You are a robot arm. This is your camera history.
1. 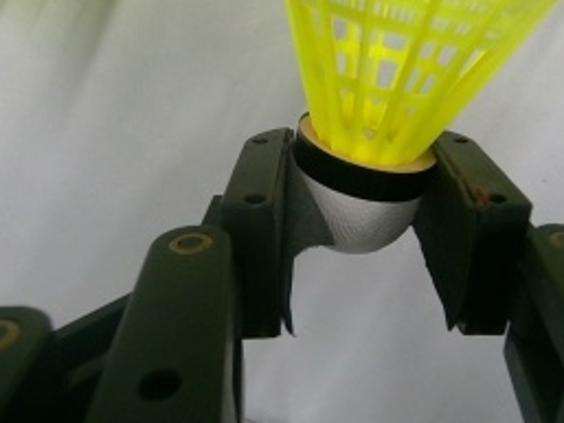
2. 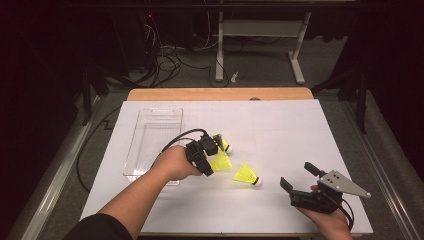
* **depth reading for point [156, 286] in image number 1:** 3 inches.
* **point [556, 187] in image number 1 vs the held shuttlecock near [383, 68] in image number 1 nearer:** The held shuttlecock near [383, 68] in image number 1.
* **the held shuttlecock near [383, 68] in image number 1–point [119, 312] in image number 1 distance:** 2 inches.
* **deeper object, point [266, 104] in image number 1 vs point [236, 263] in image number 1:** Point [266, 104] in image number 1.
